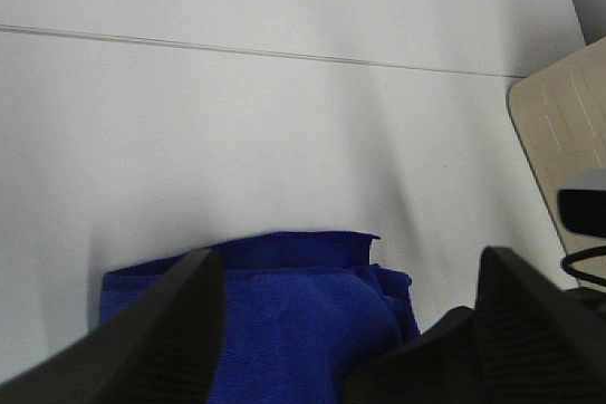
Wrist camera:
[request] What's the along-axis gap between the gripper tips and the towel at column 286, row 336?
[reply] Around 11 centimetres forward.
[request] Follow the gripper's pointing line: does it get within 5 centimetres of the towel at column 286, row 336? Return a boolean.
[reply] False
